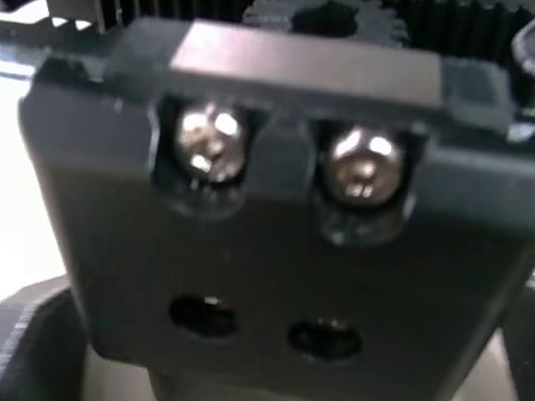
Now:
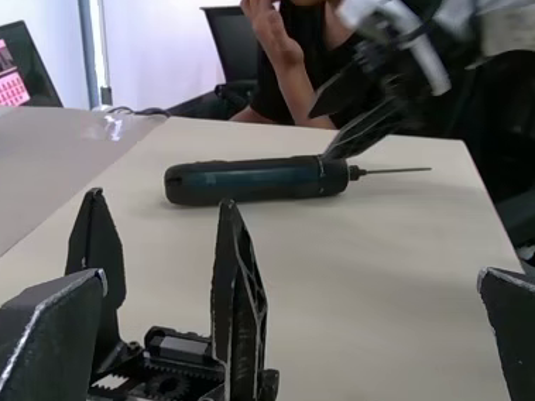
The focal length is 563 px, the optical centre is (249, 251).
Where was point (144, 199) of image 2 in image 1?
out of view
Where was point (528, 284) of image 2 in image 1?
on the gripper
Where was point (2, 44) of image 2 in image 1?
out of view
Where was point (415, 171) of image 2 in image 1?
out of view
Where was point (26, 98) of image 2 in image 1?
out of view
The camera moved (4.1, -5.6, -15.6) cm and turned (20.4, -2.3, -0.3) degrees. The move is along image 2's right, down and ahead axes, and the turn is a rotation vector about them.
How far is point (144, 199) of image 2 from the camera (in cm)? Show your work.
In image 1: out of view, so can't triangulate
Estimated depth: about 52.8 cm
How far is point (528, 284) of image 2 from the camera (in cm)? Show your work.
In image 1: it moves with the camera, so can't triangulate
Estimated depth: about 8.4 cm
